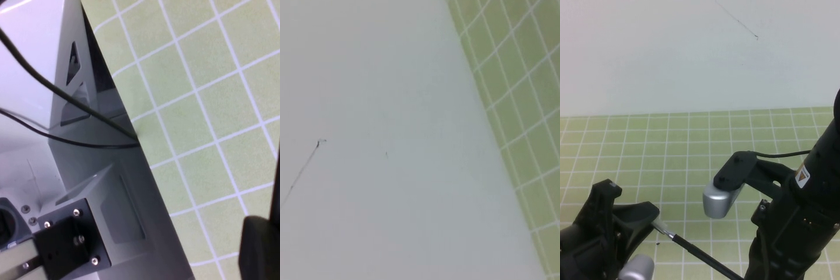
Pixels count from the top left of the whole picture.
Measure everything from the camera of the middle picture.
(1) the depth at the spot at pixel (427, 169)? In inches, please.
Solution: Somewhere near 22.1 inches.
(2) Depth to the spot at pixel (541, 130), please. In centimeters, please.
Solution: Maybe 48.9 centimeters.
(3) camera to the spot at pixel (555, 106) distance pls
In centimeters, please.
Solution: The spot at pixel (555, 106) sits about 46.2 centimeters away.
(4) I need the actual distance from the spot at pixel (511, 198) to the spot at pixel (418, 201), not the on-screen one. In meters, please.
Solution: Close to 0.106 meters.
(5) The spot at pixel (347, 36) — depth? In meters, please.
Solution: The depth is 0.584 meters.
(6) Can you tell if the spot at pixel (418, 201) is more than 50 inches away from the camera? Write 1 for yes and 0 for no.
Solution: 0
